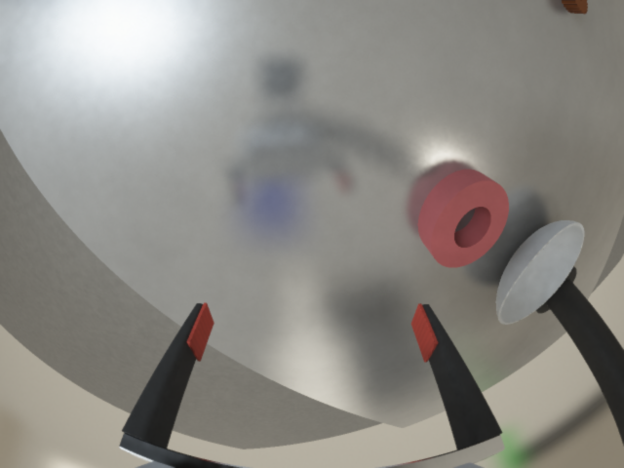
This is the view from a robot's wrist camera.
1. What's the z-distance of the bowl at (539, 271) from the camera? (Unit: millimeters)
210 millimeters
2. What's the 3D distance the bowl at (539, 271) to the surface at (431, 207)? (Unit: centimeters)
21 centimeters
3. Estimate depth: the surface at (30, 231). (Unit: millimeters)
814 millimeters
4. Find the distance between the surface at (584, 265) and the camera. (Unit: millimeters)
256 millimeters
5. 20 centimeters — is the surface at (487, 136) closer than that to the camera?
yes
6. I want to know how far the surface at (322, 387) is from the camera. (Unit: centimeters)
29 centimeters
